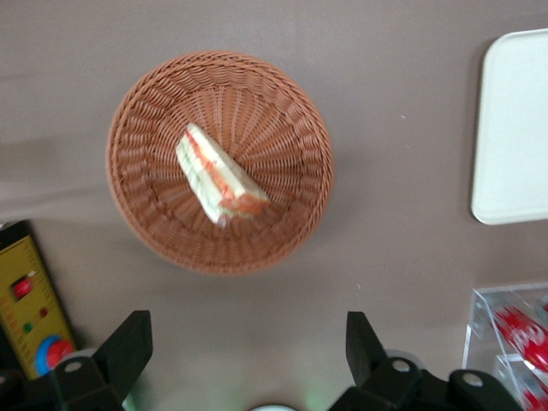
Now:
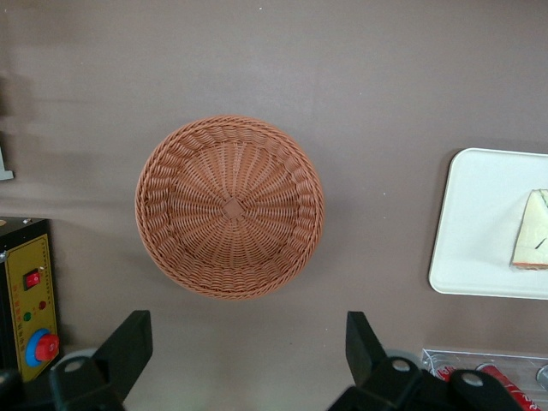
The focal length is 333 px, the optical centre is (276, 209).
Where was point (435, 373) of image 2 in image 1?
[492, 317]
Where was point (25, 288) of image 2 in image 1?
[16, 299]
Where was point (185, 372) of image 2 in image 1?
[214, 355]
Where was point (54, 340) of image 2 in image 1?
[66, 345]
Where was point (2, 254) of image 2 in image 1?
out of view
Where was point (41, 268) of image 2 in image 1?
[31, 274]
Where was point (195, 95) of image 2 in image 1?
[150, 39]
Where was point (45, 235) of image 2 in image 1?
[27, 238]
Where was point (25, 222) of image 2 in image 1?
[1, 227]
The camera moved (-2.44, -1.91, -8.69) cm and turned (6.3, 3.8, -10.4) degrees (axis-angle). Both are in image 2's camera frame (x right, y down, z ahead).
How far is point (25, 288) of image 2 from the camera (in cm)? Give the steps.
Match in image 1: (16, 299)
Lens distortion: small
Without the rotation = (16, 299) rotated by (-6.3, -3.8, 10.4) degrees = (-47, 290)
Disparity in x = -47 - 25 = -72 px
Pixels from centre = -47 - 276 = -323 px
Depth = (focal length × move right - pixels from centre × move ahead) / disparity = (333 × (-2.44) - (-323) × (-8.69)) / (-72) = (-812.52 - 2806.87) / (-72) = -3619.39 / (-72) = 50.3 cm
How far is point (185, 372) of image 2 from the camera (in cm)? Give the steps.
Match in image 1: (214, 355)
Lens distortion: small
Without the rotation = (214, 355) rotated by (-6.3, -3.8, 10.4) degrees = (156, 387)
Disparity in x = 156 - 185 = -29 px
Pixels from centre = 156 - 276 = -120 px
Depth = (focal length × move right - pixels from centre × move ahead) / disparity = (333 × (-2.44) - (-120) × (-8.69)) / (-29) = (-812.52 - 1042.8) / (-29) = -1855.32 / (-29) = 64.0 cm
